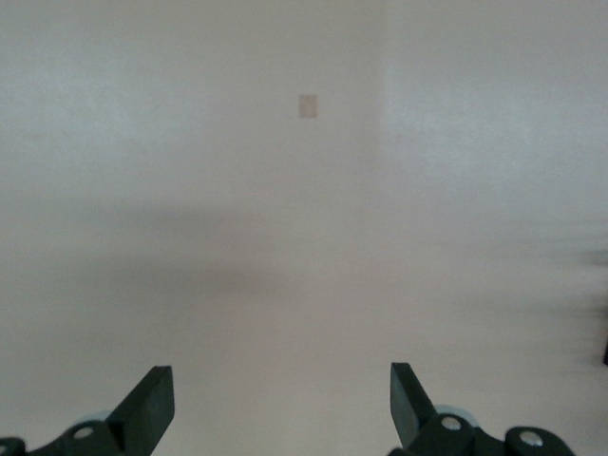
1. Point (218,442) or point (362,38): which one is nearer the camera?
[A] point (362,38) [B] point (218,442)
[A] point (362,38)
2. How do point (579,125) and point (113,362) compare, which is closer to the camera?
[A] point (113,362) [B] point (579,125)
[B] point (579,125)
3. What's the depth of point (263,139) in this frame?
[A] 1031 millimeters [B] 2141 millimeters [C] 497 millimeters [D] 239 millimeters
[C] 497 millimeters
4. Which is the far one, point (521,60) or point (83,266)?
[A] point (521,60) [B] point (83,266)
[B] point (83,266)
